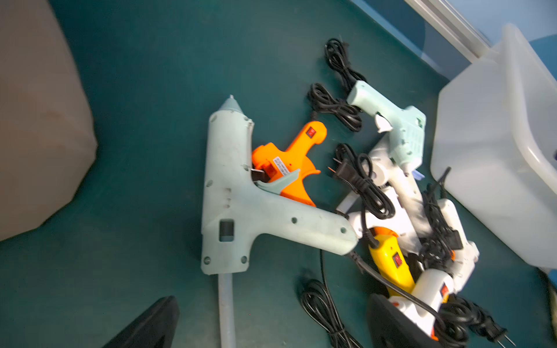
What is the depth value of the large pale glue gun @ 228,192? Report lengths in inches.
6.1 in, roughly.
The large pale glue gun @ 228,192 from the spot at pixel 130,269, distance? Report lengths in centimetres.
Just about 9.4 cm.
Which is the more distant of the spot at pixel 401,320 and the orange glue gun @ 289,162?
The more distant is the orange glue gun @ 289,162.
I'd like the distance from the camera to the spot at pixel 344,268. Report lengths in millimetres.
It's roughly 223 mm from the lens.
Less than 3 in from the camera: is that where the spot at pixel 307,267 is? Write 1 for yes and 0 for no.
0
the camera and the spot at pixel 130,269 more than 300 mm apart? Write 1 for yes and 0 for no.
0
